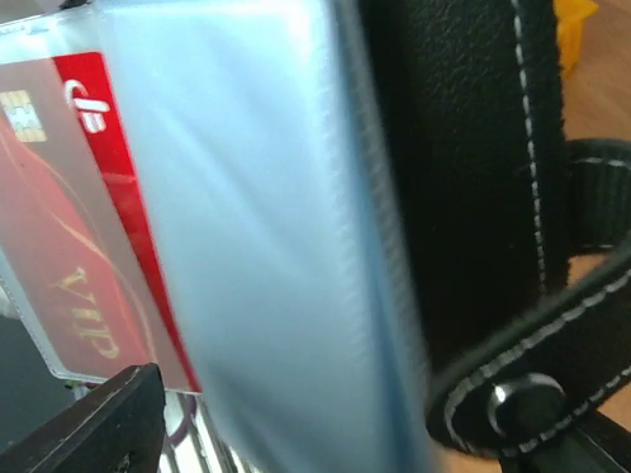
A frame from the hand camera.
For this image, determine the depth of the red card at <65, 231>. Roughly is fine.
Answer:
The camera is 11 centimeters from the red card at <65, 231>.
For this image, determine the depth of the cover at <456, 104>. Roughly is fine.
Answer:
The camera is 6 centimeters from the cover at <456, 104>.
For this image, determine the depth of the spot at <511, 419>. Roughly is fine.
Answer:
The camera is 6 centimeters from the spot at <511, 419>.
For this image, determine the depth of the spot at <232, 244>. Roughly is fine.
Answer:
The camera is 8 centimeters from the spot at <232, 244>.
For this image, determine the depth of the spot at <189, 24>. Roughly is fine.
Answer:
The camera is 7 centimeters from the spot at <189, 24>.
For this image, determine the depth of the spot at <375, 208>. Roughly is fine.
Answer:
The camera is 7 centimeters from the spot at <375, 208>.
